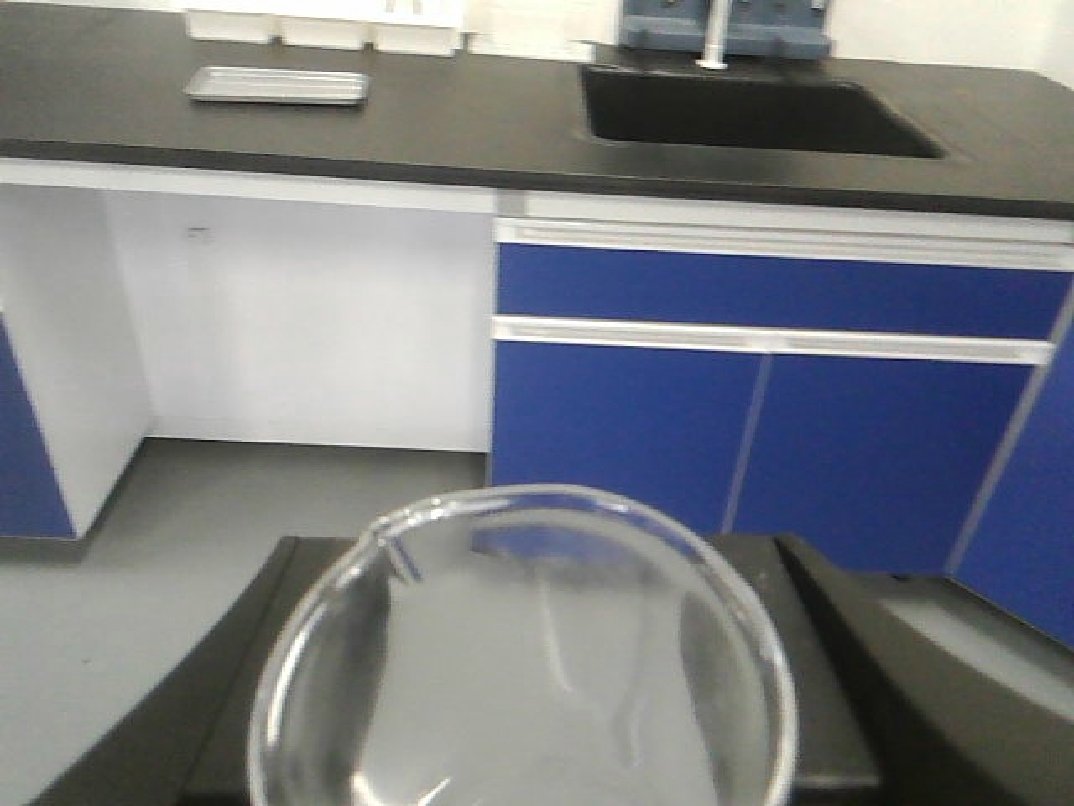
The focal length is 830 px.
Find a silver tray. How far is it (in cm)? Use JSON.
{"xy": [247, 84], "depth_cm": 120.6}
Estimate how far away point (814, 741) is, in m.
0.081
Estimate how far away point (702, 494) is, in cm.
131.7
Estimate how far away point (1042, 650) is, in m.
1.386
